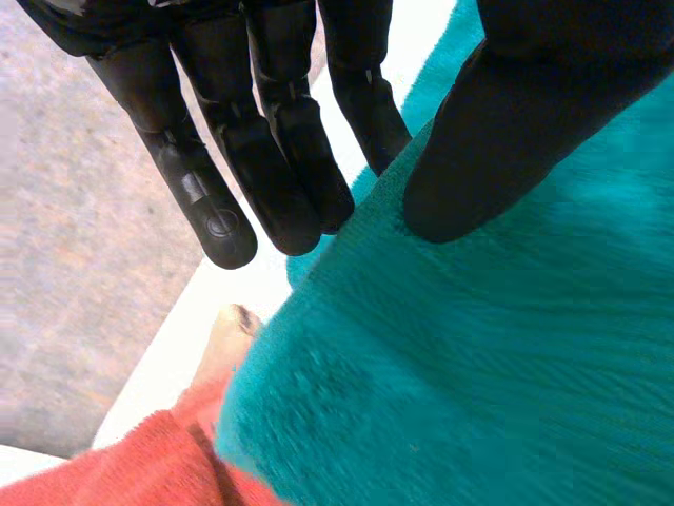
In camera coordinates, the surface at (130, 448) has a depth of 213 mm.
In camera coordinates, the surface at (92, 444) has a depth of 559 mm.
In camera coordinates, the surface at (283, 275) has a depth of 340 mm.
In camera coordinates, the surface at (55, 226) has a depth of 528 mm.
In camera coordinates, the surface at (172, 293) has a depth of 611 mm.
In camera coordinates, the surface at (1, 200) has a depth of 497 mm.
